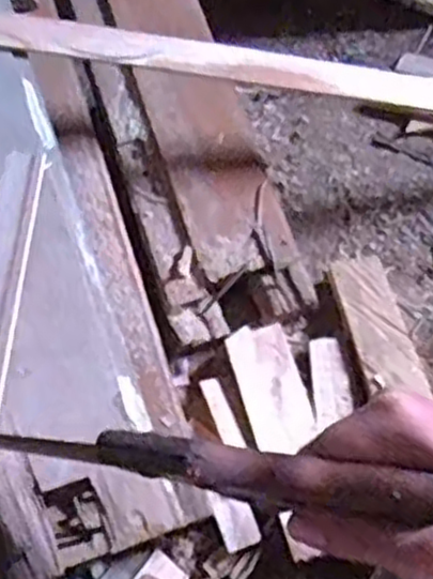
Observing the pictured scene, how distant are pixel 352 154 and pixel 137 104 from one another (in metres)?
0.243

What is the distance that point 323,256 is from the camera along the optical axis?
31.27 inches

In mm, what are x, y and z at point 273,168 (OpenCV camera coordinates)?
(61, -130, 846)

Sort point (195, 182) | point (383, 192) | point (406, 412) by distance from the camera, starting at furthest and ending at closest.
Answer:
point (383, 192), point (195, 182), point (406, 412)

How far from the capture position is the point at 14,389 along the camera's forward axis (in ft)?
1.815

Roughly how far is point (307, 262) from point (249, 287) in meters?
0.083

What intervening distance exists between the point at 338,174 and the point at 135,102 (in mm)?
231

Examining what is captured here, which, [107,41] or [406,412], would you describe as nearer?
[406,412]

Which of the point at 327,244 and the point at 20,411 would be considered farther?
the point at 327,244

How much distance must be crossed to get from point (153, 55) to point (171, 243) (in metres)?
0.174

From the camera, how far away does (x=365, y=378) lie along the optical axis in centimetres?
69.8

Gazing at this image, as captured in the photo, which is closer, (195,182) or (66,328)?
(66,328)

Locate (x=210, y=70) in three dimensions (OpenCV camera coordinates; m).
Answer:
(-0.005, -0.191, 0.678)

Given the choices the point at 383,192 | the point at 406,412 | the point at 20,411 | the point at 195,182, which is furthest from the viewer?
the point at 383,192

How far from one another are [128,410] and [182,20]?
44.7cm

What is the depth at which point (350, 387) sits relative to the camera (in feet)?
2.298

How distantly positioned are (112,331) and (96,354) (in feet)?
0.072

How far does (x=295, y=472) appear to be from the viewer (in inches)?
14.77

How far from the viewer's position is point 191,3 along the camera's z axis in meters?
0.826

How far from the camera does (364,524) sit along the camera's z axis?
356 millimetres

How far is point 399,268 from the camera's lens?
78.6cm

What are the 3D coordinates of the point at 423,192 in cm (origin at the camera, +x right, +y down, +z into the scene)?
(21.6, -10.2, 82.7)

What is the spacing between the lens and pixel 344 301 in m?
0.742
